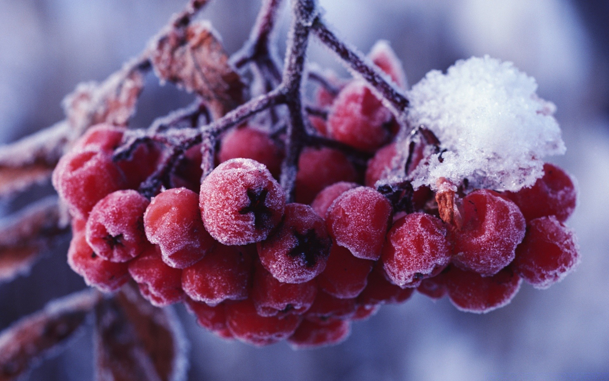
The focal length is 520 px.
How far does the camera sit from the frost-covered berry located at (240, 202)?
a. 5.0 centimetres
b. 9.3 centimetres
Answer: a
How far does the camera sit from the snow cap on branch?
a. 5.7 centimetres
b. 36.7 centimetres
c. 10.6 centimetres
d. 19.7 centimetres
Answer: a
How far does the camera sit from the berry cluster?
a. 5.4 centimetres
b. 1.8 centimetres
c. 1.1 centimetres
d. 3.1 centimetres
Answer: a
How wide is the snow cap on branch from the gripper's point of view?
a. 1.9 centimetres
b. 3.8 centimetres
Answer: a
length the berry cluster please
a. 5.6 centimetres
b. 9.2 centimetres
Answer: a
